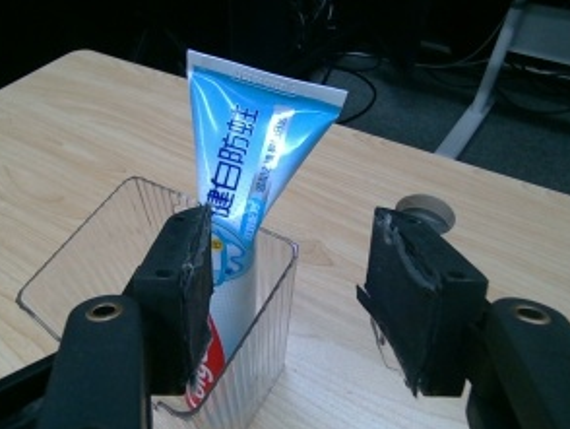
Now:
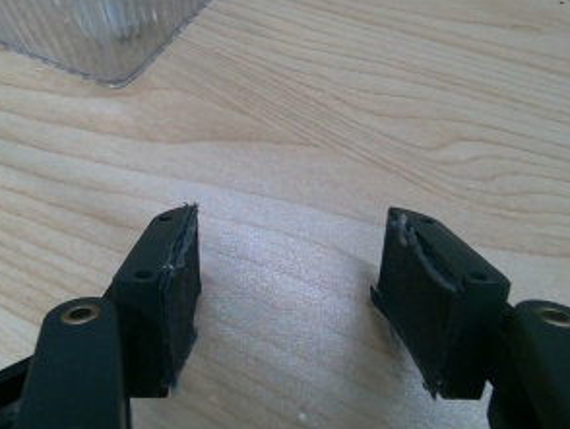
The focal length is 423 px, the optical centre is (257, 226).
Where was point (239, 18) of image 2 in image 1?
[290, 403]
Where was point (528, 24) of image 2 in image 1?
hidden
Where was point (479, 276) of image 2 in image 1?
on the gripper
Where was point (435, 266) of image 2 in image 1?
on the gripper
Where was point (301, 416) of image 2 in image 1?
out of view
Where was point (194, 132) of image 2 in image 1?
out of view
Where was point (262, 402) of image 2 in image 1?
out of view
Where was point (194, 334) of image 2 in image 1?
on the gripper
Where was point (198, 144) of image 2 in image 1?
out of view
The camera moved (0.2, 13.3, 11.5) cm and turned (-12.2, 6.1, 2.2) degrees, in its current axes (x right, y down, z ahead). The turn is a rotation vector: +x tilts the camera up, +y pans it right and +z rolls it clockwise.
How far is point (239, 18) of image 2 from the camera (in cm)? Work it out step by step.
Same point in image 1: (290, 403)
Lens distortion: small
Without the rotation = (290, 403) rotated by (12.2, -6.1, -2.2) degrees = (249, 304)
Shift in y = 304 − 18 = 286 px
Pixels from centre = 304 − 226 = 78 px
Depth = (focal length × move down − pixels from centre × move ahead) / shift = (423 × 13.3 − 78 × 11.5) / 286 = (5625.9 − 897) / 286 = 4728.9 / 286 = 16.5 cm
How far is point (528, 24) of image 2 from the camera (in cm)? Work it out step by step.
Same point in image 1: hidden, so can't triangulate
Depth by eye ≈ 16.4 cm
